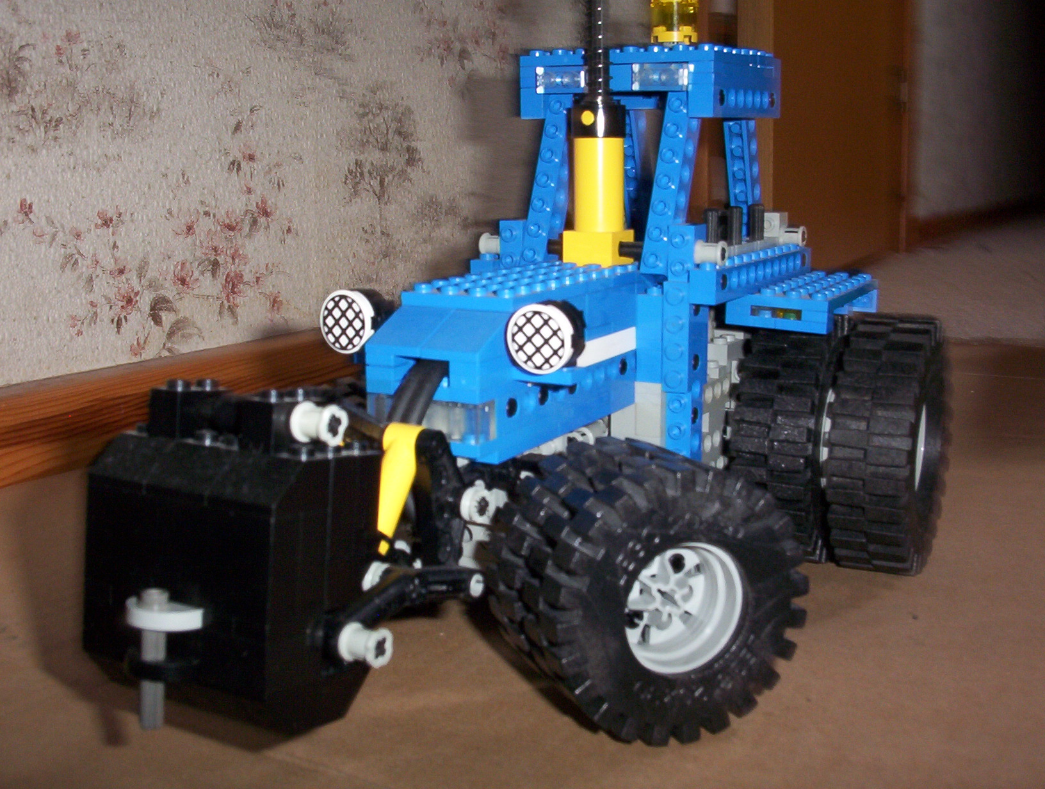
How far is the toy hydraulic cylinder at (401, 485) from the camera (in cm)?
27.5
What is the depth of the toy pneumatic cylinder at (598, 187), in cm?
35.1
